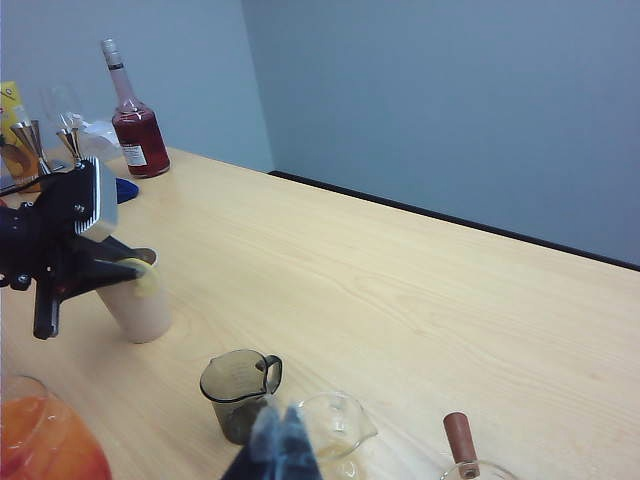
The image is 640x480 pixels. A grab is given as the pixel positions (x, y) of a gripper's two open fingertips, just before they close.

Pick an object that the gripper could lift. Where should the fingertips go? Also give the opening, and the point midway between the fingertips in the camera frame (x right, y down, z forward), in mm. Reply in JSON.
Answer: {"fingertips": [[198, 399], [288, 389]], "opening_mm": 82, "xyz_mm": [-74, 140, 408]}

